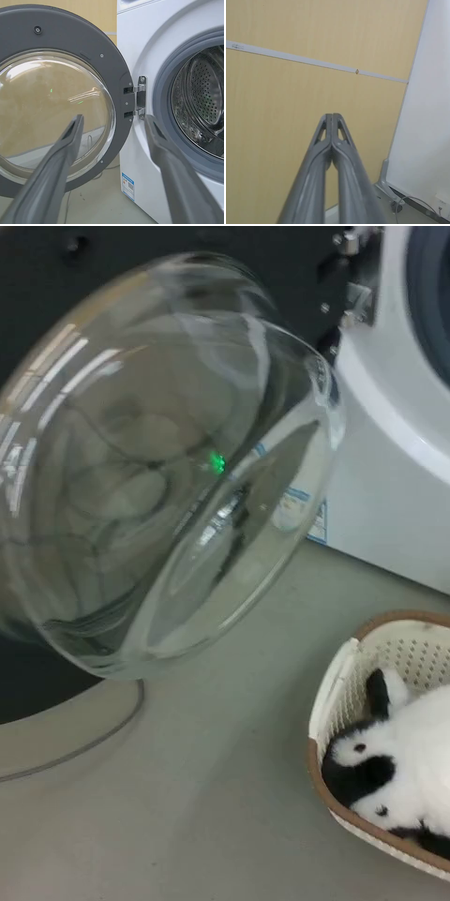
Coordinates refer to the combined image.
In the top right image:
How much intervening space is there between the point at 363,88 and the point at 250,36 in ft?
1.672

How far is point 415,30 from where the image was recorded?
974mm

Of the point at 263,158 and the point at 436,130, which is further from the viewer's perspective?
the point at 436,130

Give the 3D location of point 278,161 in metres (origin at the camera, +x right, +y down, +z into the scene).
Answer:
(-0.207, 0.170, 0.587)

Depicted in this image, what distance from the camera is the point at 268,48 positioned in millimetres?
469

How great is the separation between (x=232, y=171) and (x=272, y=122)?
0.177 metres

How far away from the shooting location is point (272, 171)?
1.913 feet

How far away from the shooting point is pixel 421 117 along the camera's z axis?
3.404ft

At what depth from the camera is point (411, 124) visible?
108.4cm

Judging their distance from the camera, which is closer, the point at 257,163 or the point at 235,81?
the point at 235,81

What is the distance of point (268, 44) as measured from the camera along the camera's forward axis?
465 millimetres

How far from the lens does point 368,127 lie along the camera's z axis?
2.967 feet

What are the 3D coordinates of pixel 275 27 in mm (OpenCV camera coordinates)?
(-174, -234, 466)

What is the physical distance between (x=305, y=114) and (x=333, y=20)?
343mm

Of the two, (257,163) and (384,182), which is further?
(384,182)

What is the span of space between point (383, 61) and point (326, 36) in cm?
37.0

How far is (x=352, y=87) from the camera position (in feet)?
2.457
